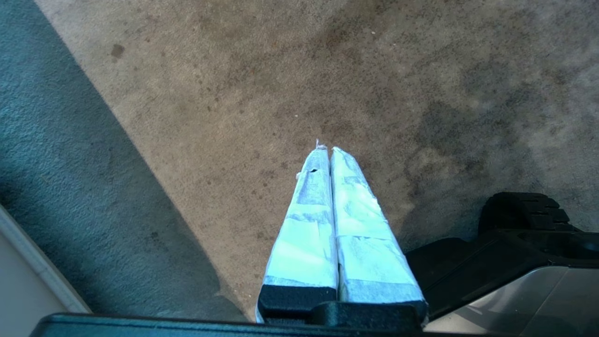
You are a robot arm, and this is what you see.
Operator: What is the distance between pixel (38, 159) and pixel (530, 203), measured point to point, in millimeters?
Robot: approx. 823 mm
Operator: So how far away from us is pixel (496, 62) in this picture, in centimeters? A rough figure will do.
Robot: approx. 47 cm
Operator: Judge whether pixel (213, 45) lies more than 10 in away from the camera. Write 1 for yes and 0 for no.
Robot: 1
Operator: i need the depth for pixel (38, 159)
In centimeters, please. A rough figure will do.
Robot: approx. 54 cm
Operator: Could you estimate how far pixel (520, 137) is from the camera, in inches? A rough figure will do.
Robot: approx. 20 in
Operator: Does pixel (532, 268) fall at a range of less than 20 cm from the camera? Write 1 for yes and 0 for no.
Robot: 0
